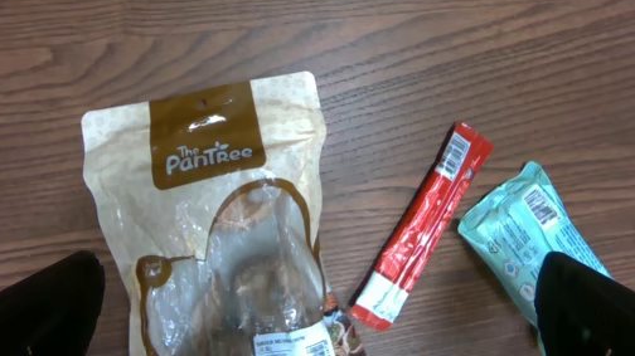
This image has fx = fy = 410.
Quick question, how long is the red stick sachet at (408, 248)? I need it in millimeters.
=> 158 mm.
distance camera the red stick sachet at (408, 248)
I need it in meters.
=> 0.287 m.
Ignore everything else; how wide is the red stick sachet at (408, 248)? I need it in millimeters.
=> 29 mm.
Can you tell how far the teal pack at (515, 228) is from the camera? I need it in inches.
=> 11.4 in.
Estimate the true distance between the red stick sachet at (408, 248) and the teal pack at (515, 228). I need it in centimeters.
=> 7.8 cm.
